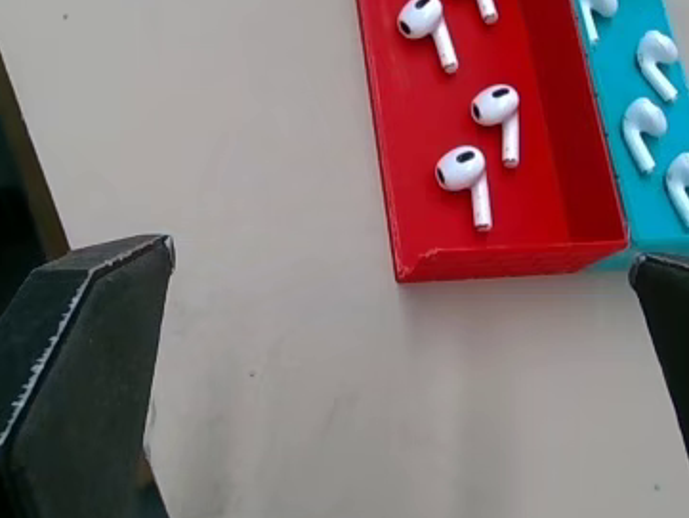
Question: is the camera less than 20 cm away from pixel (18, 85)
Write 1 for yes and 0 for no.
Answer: 0

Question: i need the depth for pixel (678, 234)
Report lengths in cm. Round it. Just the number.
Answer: 29

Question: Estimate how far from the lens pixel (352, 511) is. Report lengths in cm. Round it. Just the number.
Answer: 23

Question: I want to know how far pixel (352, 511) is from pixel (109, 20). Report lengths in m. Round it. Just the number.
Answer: 0.18

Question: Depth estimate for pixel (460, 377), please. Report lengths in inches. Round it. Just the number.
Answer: 10

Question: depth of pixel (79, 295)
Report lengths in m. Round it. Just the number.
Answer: 0.07

